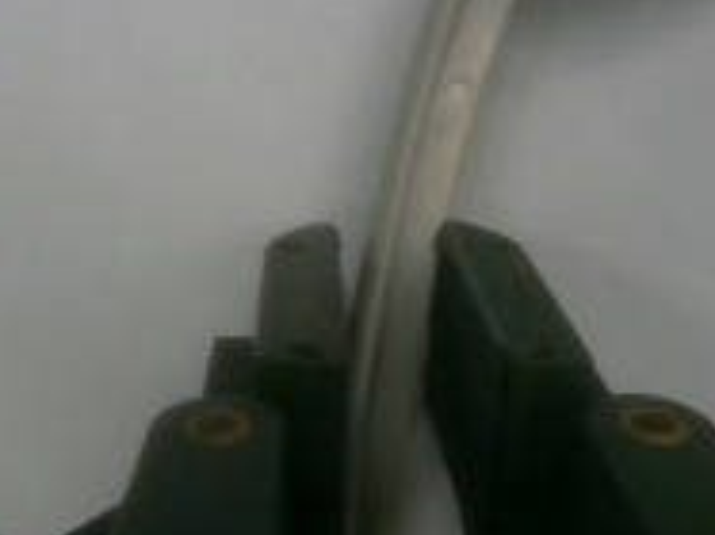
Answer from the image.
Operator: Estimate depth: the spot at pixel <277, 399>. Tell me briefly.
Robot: The spot at pixel <277, 399> sits about 73 millimetres away.
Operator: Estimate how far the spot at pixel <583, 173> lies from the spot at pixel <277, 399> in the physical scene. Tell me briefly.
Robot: 62 millimetres or so.
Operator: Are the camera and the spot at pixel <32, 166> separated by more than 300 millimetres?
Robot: No.
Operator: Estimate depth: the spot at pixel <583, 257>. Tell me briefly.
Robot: Estimated at 114 millimetres.
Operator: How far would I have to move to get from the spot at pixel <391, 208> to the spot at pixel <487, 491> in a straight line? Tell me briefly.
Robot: Estimated: 32 millimetres.
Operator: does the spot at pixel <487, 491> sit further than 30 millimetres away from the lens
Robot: Yes.
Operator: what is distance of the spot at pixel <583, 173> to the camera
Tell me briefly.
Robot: It's 116 millimetres away.
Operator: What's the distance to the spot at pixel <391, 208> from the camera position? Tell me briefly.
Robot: About 93 millimetres from the camera.
